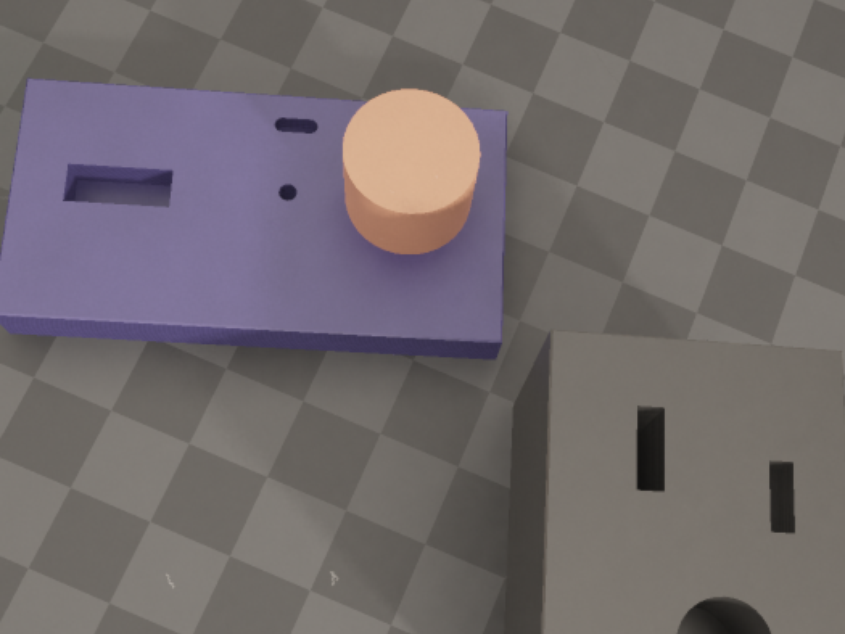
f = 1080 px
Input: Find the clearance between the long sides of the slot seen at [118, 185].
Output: 1.0 cm.
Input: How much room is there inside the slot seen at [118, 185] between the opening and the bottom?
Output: 0.9 cm.
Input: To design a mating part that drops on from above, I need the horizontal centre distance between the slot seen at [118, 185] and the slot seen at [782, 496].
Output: 17.4 cm.
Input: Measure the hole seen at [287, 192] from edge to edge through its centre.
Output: 0.5 cm.
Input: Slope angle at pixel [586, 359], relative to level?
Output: 0°.
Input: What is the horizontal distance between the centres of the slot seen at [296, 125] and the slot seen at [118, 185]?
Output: 4.8 cm.
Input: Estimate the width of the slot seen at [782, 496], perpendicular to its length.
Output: 0.5 cm.
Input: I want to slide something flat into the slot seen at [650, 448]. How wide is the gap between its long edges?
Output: 0.6 cm.
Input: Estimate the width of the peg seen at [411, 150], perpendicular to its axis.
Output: 3.3 cm.
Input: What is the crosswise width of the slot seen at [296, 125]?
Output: 0.4 cm.
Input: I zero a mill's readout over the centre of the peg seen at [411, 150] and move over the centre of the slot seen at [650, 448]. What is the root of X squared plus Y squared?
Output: 9.2 cm.
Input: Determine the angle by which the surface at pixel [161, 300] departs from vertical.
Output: 90°.
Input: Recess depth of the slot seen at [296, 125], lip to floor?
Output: 0.5 cm.
